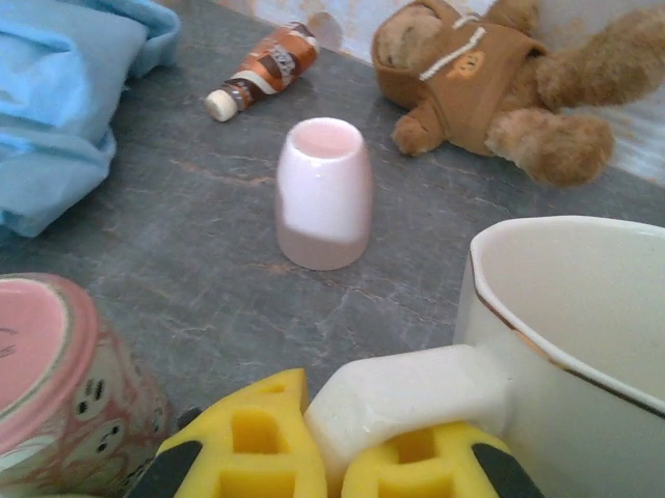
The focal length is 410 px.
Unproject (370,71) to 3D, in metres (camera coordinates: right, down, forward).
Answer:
(0.047, -0.245, 0.568)

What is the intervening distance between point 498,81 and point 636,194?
0.192 meters

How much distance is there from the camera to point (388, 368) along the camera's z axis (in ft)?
0.243

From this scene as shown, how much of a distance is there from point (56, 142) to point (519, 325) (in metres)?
0.414

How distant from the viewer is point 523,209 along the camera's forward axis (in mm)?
398

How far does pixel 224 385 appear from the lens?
0.899 feet

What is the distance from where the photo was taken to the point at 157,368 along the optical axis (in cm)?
27.9

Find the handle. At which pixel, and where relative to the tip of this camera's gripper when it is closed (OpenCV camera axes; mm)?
[416, 394], offset (13, -10, -25)

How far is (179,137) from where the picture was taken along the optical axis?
0.450 m

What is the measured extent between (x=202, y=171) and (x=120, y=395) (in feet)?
0.882

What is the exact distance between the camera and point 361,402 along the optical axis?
0.067m

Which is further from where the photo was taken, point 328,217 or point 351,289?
point 351,289

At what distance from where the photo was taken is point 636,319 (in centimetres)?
11.6

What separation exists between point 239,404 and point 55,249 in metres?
0.348

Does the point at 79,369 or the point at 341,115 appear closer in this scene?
the point at 79,369

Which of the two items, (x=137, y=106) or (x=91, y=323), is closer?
(x=91, y=323)

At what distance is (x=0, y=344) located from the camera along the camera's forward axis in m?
0.165

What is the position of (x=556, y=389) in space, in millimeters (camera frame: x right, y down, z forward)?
(36, 24, 67)
